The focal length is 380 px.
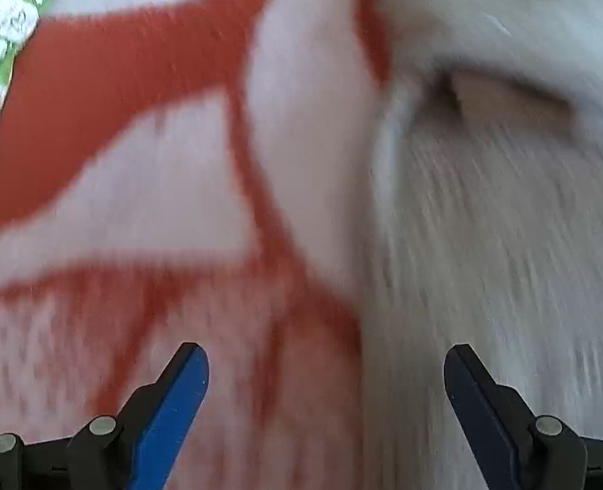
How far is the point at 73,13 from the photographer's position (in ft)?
0.790

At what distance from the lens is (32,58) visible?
0.783 ft

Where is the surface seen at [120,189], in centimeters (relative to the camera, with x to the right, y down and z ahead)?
(-9.6, -2.9, 18.3)

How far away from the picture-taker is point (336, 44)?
0.636ft

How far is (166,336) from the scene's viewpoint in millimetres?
158

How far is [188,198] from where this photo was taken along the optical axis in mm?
177

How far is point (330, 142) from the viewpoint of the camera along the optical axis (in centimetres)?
17.6

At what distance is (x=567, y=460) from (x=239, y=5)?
0.909ft

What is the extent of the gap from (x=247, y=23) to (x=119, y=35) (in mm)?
104

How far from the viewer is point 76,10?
0.241 m

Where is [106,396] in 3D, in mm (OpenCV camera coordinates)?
(-92, 70, 151)

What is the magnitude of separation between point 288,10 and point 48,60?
0.202 m

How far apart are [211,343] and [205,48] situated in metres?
0.172

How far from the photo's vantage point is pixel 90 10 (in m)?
0.239

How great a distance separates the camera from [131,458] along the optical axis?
0.219 ft

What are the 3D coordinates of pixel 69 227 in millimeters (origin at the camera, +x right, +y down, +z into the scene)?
(-127, -10, 179)

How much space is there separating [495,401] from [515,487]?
25mm
